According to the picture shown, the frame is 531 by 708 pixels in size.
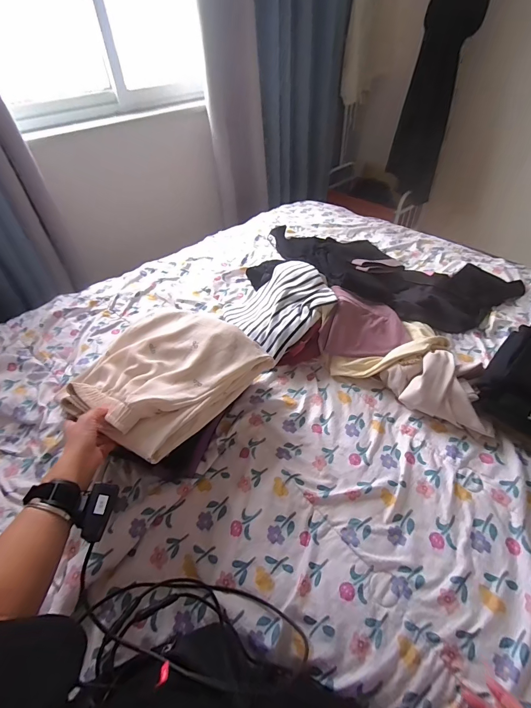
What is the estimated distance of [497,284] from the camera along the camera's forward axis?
3.320ft

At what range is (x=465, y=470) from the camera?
2.102 feet

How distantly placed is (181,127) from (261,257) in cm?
100.2

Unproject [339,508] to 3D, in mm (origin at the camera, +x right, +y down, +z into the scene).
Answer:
(134, 278, 608)

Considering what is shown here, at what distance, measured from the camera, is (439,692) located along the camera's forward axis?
1.512 ft

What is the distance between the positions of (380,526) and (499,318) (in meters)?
0.671

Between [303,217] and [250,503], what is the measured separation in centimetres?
120.3

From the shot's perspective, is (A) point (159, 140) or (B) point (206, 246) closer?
(B) point (206, 246)

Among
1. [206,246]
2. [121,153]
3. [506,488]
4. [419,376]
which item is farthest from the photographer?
[121,153]

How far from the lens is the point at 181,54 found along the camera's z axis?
149.8cm

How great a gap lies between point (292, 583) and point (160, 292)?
2.823ft

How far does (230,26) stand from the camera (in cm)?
135.3

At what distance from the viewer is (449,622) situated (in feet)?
1.633

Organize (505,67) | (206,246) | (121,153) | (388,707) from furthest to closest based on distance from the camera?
(505,67)
(121,153)
(206,246)
(388,707)

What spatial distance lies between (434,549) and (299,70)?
2.048m

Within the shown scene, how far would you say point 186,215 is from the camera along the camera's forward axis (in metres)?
1.919

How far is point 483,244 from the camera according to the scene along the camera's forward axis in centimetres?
220.7

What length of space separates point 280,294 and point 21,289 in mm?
1272

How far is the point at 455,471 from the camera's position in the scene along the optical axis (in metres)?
0.634

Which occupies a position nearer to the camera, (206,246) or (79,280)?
(206,246)

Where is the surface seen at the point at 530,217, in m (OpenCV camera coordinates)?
(1.573, -0.807, 2.004)

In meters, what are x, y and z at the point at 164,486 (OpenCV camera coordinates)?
(-0.188, 0.246, 0.631)
